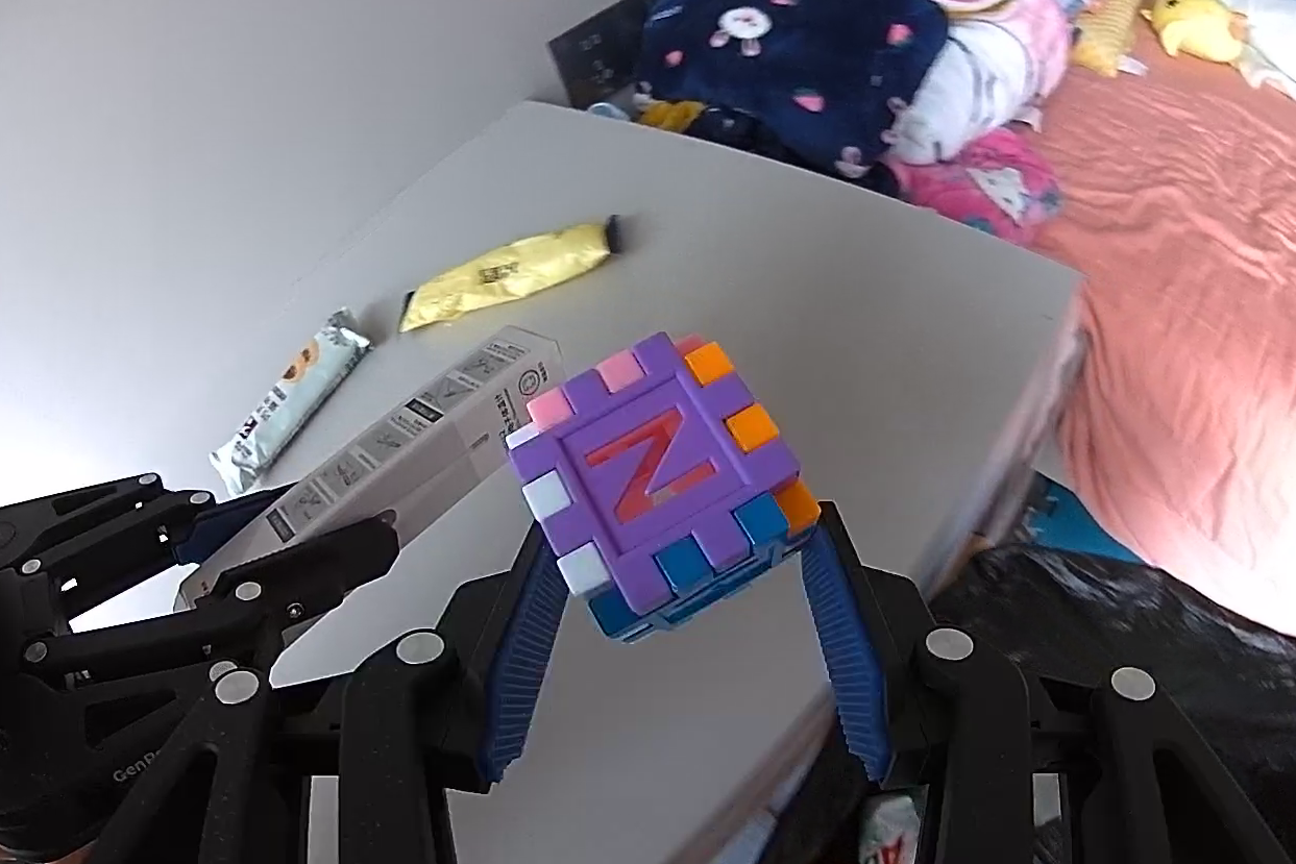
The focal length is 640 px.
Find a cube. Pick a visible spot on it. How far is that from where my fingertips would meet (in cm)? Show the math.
Where the fingertips would meet: at (691, 541), depth ≈ 12.9 cm
Cube: at (660, 480), depth ≈ 9.5 cm
Forward = object depth - fingertip depth = 9.5 - 12.9 = -3.4 cm
Right of the fingertips ≈ -0.5 cm
Down from the fingertips ≈ -1.9 cm
Distance = √(forward² + right² + down²) = √((-3.4)² + (-0.5)² + (-1.9)²) = 3.9 cm
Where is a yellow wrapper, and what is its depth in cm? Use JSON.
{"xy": [532, 264], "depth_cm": 36.0}
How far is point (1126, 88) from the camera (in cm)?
80.9
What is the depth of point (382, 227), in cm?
47.9
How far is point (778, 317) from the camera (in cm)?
31.2
